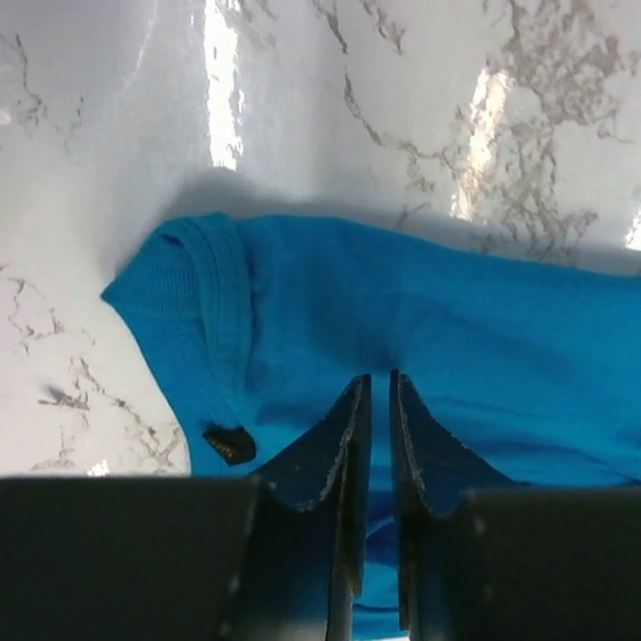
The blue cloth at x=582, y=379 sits 68 millimeters from the gripper's fingertips.
